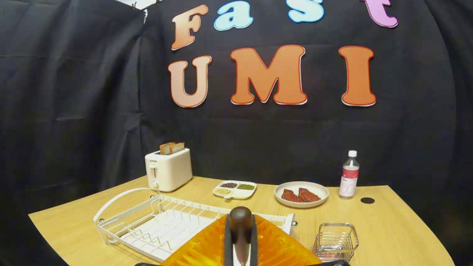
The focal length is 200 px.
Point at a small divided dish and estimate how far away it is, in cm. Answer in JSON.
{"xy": [234, 188], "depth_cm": 72.5}
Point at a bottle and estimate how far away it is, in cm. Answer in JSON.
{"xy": [349, 174], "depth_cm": 59.3}
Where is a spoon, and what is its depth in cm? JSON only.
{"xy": [240, 221], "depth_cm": 11.8}
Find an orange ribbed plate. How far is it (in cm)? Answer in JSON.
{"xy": [281, 252], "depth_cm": 8.8}
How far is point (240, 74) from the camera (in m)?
0.900
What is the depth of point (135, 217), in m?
0.470
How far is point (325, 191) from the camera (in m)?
0.638
